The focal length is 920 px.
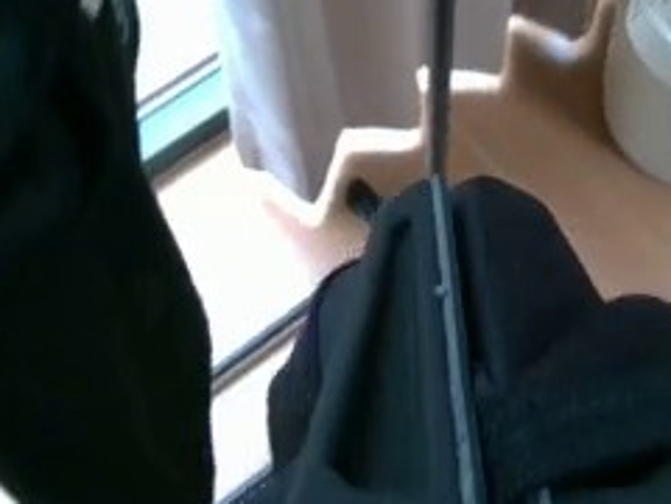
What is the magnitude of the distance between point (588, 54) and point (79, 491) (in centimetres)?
127.3

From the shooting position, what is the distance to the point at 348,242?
1421mm

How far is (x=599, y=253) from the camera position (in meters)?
1.396

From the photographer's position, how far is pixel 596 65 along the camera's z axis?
5.025ft

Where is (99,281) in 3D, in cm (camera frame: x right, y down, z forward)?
(-11.8, 1.5, 46.9)

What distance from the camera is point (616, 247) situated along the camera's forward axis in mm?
1400

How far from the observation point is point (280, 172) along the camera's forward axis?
138.3 cm

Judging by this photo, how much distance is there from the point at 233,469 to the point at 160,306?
78.9cm

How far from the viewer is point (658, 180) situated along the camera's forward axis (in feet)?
4.723

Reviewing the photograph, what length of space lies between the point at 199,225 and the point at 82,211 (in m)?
1.016

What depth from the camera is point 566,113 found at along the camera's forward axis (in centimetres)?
150.4

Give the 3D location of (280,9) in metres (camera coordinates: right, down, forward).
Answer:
(-0.058, -0.268, 1.017)

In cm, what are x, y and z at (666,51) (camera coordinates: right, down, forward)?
(42.2, -25.4, 113.4)

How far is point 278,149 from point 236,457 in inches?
17.40

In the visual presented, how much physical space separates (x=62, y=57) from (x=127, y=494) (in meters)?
0.266

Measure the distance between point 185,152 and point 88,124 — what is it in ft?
3.445

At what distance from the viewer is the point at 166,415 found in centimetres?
57.1

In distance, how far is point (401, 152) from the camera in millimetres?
1490
